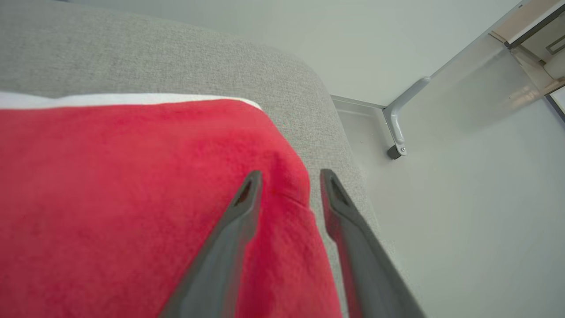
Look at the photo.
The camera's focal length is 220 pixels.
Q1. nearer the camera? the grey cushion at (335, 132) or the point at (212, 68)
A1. point at (212, 68)

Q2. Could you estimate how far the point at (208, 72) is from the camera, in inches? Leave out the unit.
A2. 7.7

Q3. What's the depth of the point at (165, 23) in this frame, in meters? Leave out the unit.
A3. 0.206

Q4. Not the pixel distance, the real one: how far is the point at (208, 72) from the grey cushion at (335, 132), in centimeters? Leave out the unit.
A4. 14.5

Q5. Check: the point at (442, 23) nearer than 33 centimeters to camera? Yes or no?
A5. No.

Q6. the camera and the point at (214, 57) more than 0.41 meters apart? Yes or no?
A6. No.

